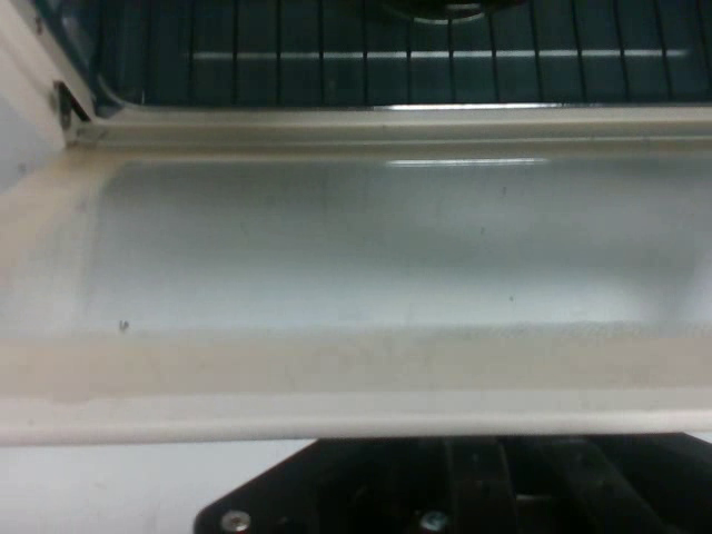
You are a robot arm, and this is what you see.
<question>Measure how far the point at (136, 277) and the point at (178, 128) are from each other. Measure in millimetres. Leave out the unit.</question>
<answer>85</answer>
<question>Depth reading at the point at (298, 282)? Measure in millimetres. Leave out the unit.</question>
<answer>374</answer>
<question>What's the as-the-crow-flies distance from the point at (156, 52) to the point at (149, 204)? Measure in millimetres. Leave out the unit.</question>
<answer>83</answer>
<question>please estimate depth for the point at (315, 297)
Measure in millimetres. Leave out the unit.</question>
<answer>372</answer>
